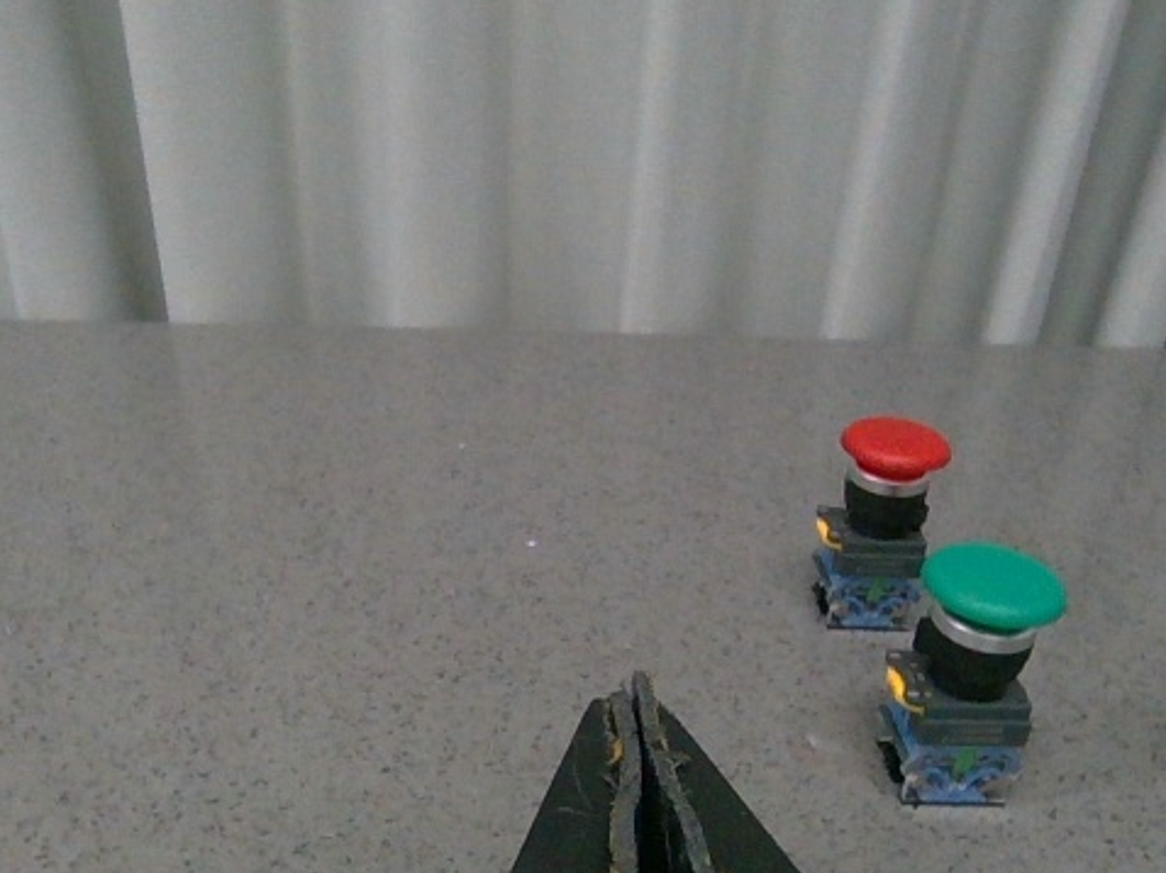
### If a curtain were drawn across the photo starting from the left edge, would the red button located at [898, 449] be hidden before the centre is?
no

### If the camera panned left, would the red button located at [898, 449]'s distance from the centre of the view grow?
yes

### Which border of the frame, right or left, lies furthest from the green-capped button located at [996, 588]?
left

